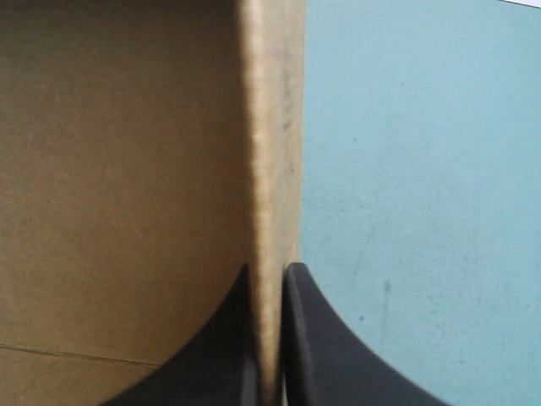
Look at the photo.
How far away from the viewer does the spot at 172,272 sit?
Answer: Looks like 7.2 inches.
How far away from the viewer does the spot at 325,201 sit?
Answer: Looks like 15.8 inches.
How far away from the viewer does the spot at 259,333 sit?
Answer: Looks like 3.3 inches.
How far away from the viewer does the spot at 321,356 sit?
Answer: Looks like 2.9 inches.
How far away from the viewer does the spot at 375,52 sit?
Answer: Looks like 18.2 inches.
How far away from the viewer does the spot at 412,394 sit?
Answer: Looks like 2.4 inches.
